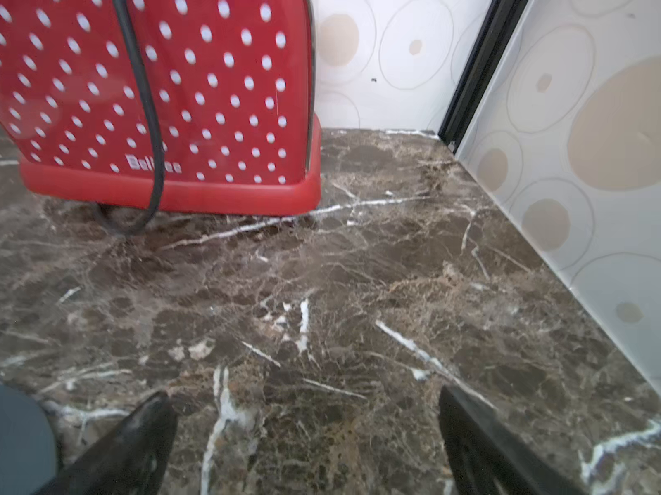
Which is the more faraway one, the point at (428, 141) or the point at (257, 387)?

the point at (428, 141)

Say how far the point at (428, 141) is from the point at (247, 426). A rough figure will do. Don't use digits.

four hundred five millimetres

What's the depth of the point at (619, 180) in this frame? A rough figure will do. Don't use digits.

two hundred eighty-six millimetres

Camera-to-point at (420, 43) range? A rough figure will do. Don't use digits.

four hundred one millimetres

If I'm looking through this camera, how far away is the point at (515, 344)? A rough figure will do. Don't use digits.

two hundred fifteen millimetres

